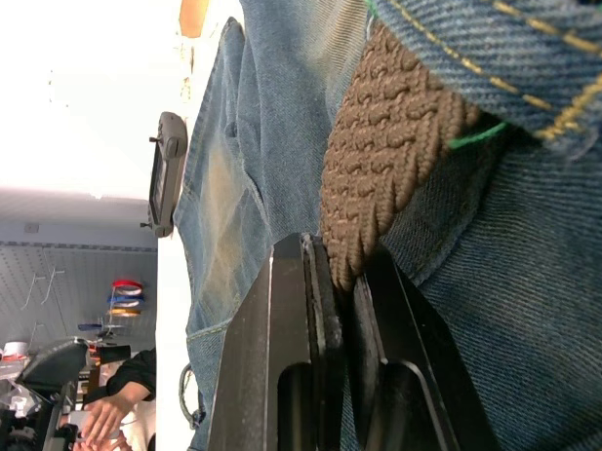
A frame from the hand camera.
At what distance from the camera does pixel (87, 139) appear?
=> 0.774 m.
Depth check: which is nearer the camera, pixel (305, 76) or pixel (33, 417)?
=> Pixel (305, 76) is in front.
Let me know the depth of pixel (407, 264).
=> Roughly 0.106 m.
